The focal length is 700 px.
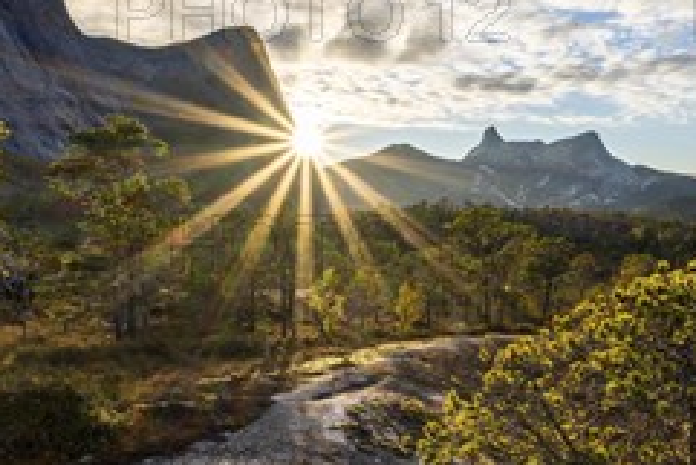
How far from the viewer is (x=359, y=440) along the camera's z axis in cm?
2697

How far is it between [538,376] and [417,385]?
97.6ft

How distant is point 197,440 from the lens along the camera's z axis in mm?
25415

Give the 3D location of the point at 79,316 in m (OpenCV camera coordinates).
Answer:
(-21.69, 7.35, 58.45)

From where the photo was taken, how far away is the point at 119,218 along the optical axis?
43.2 meters

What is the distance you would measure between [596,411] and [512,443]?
1.06 meters

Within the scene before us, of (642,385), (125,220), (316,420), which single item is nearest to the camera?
(642,385)

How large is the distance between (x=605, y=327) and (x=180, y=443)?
20344 mm

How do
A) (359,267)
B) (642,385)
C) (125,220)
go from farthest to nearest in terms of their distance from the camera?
(359,267) → (125,220) → (642,385)

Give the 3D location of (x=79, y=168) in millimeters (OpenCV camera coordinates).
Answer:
(-17464, -3674, 48520)

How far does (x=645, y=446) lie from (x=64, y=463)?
19.7 m

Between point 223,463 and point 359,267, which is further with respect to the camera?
point 359,267

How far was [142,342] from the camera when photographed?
4592 centimetres

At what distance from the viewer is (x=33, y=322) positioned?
184 feet

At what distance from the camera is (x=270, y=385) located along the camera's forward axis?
1328 inches

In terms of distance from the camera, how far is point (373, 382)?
3601 cm

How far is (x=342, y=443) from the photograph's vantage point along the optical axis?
1038 inches

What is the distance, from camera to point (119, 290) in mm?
47615

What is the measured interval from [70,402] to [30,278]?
4538cm

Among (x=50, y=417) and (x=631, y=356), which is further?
(x=50, y=417)

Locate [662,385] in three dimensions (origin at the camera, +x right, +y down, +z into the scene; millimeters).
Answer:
(3453, 1705, 7266)

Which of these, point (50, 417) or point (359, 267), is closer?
point (50, 417)

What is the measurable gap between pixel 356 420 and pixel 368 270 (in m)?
39.5
